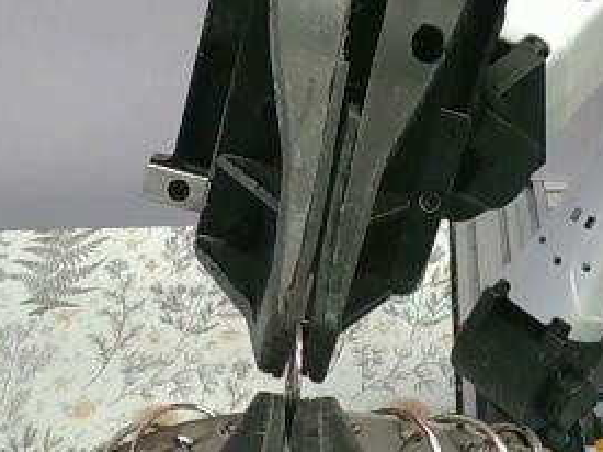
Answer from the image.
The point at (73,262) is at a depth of 84.4 cm.
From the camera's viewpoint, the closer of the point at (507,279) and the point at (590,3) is the point at (590,3).
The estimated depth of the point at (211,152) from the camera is 23.7 cm.
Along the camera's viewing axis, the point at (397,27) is 18.9 cm out.
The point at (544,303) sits 51.9 cm from the camera.
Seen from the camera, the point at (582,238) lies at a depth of 51.1 cm.
